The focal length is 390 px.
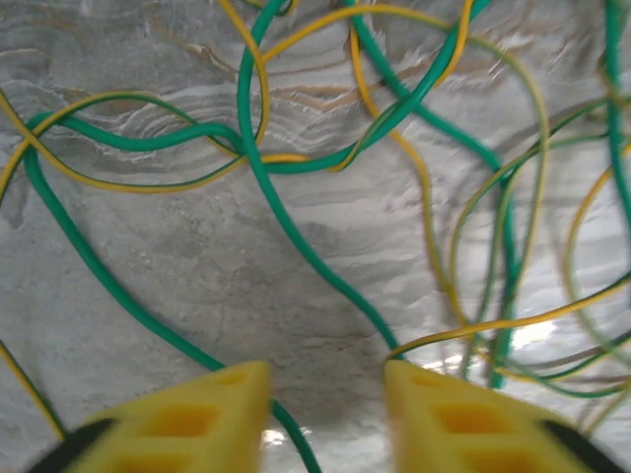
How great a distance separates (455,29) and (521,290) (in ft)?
0.251

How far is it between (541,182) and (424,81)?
0.045m

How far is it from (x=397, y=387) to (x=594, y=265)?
79 mm

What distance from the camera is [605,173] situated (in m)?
0.114

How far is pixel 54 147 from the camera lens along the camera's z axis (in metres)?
0.100

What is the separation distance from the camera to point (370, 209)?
0.108 meters

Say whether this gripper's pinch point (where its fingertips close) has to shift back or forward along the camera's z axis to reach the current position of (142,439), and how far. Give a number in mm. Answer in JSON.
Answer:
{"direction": "back", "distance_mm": 34}

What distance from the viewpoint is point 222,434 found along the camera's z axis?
61 millimetres

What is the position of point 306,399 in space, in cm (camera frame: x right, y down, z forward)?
(-0.4, 4.6, 10.9)

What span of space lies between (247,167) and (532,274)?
0.288ft

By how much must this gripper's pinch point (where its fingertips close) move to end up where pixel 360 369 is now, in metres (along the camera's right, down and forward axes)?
(0.010, 0.002, 0.017)

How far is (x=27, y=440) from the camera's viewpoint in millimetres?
102

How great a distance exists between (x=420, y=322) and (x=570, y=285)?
4.7cm

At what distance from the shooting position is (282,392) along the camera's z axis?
0.108 meters

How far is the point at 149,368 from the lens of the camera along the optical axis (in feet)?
0.342

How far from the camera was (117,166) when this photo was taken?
0.102m

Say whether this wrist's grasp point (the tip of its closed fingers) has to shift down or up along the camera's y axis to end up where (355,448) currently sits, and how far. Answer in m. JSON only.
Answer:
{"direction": "down", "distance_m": 0.026}

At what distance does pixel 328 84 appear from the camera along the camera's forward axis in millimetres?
105

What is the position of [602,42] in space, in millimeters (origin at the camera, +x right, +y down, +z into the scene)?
(83, -57, 112)

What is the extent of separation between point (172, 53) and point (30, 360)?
90mm

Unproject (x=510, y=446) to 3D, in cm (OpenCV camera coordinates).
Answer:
(2.9, 3.2, 5.8)

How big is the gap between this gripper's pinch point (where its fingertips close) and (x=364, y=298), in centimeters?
2.6
